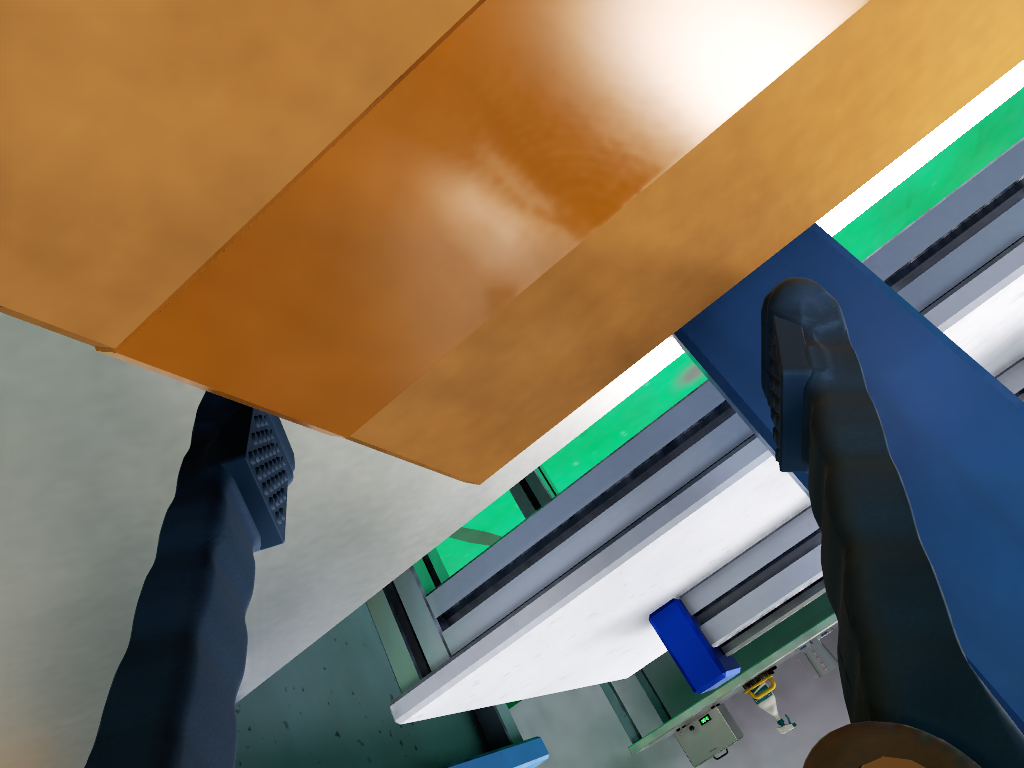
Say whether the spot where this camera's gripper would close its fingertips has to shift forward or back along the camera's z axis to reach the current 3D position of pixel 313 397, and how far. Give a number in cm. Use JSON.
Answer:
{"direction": "back", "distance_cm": 7.4}

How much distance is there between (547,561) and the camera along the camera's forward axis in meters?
0.548

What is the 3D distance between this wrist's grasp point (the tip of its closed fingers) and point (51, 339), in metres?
0.131

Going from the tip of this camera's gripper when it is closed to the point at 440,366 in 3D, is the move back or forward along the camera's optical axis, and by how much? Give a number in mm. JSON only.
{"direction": "back", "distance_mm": 64}

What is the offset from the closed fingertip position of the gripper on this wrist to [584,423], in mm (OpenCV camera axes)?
(42, 24, 216)

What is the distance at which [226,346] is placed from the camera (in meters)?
0.087

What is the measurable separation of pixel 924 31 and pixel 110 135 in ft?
0.387

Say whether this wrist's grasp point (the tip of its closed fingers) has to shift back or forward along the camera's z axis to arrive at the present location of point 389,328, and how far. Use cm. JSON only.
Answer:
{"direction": "back", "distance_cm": 7.7}

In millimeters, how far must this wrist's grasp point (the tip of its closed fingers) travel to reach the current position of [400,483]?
183

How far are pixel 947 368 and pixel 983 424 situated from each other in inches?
0.97

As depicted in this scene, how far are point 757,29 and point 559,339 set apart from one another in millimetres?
57

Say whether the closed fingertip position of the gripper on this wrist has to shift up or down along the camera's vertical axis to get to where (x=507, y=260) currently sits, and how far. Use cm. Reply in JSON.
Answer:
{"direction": "up", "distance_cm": 1.7}

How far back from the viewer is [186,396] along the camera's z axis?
22.9 centimetres

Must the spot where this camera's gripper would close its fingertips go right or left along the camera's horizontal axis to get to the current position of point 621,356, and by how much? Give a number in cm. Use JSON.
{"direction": "right", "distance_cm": 2.2}

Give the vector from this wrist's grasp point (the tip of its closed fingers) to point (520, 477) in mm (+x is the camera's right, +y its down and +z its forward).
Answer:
(5, 58, 229)

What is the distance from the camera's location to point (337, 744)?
0.922 metres

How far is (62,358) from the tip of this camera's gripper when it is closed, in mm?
132

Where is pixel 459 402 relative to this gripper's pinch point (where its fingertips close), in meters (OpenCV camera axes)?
(-0.010, 0.005, -0.053)

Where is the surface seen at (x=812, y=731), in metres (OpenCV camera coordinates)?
(1.586, 1.834, 3.548)

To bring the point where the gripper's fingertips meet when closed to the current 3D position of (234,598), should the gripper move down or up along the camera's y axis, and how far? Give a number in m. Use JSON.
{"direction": "down", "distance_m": 0.041}
